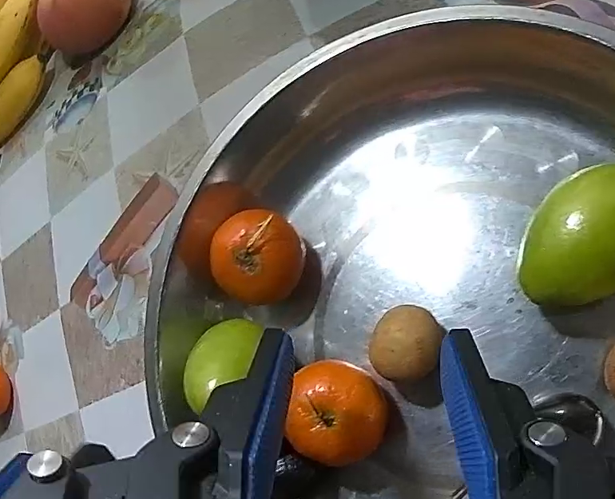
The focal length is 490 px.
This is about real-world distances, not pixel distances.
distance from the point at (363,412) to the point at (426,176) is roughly 93 millimeters
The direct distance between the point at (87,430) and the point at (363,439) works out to 169 millimeters.
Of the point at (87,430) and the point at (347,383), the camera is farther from the point at (87,430).
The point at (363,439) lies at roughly 152 millimeters from the camera.
